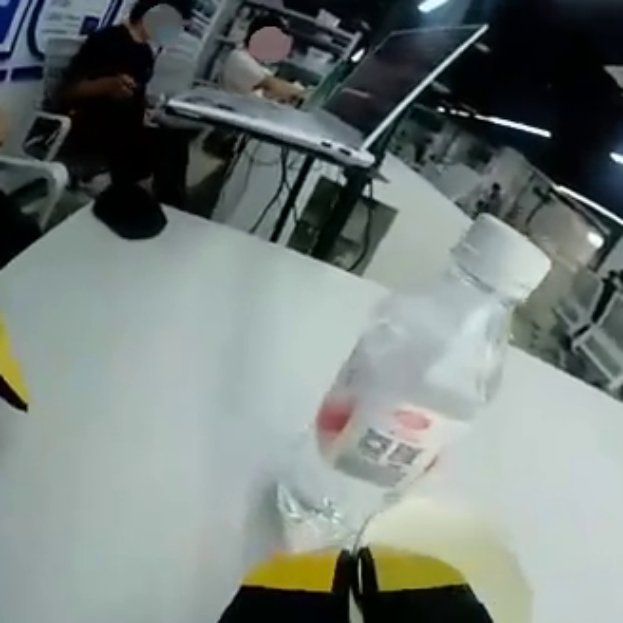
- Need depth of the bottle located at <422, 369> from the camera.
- Depth: 5.6 inches.
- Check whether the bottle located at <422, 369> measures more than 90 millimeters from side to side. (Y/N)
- N
